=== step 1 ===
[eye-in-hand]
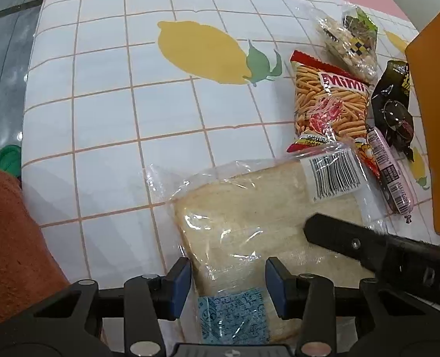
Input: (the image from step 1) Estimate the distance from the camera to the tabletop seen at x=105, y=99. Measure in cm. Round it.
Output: 20 centimetres
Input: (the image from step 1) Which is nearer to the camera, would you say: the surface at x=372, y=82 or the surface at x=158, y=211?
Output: The surface at x=158, y=211
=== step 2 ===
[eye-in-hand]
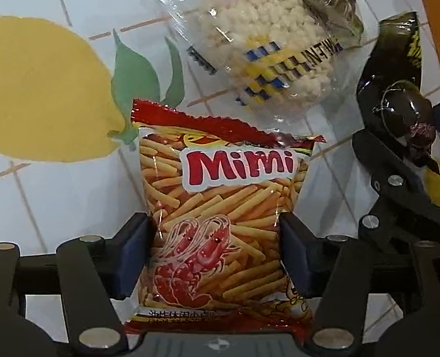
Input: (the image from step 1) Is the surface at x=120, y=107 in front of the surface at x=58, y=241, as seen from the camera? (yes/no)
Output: No
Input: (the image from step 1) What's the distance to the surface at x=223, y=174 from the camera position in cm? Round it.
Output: 20 centimetres
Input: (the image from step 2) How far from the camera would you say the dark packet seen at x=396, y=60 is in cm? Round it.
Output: 18 centimetres
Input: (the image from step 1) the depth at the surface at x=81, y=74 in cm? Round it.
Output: 21 centimetres
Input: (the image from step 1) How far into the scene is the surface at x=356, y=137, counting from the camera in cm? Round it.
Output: 20 centimetres
